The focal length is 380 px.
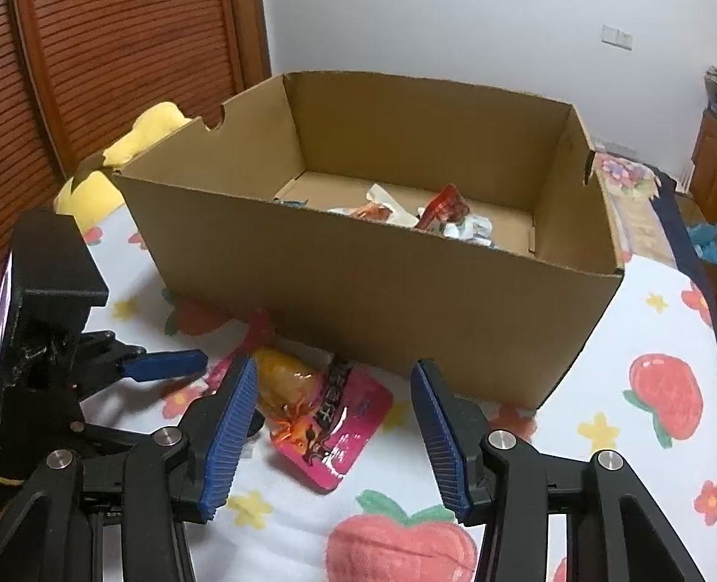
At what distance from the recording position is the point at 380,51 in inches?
69.23

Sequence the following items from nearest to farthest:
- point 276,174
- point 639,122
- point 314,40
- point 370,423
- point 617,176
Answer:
point 370,423 < point 276,174 < point 617,176 < point 639,122 < point 314,40

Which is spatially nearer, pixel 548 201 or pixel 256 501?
pixel 256 501

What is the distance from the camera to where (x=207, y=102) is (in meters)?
1.029

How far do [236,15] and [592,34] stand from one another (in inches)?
63.19

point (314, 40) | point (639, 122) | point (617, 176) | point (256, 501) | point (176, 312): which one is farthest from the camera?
point (314, 40)

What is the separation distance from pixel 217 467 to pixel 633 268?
0.379 metres

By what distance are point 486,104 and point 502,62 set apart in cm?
170.4

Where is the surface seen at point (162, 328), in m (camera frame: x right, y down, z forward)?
(-0.156, 0.032, 0.277)

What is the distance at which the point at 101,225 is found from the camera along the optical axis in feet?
1.264

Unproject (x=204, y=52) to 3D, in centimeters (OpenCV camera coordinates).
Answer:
(-46.7, -72.9, 93.1)

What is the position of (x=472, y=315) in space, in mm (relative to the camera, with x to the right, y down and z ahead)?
(54, 12, 175)

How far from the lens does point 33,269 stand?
0.328 feet

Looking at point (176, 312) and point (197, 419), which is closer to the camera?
point (197, 419)

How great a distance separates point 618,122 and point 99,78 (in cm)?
219.8

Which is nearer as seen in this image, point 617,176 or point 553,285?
point 553,285

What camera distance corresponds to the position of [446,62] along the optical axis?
1679 millimetres

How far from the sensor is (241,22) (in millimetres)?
998

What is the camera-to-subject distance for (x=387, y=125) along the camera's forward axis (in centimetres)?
36.1

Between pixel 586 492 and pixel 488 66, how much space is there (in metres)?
2.043

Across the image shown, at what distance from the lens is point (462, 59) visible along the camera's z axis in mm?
1636

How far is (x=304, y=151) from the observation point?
16.48 inches

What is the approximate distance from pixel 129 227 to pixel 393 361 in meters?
0.342
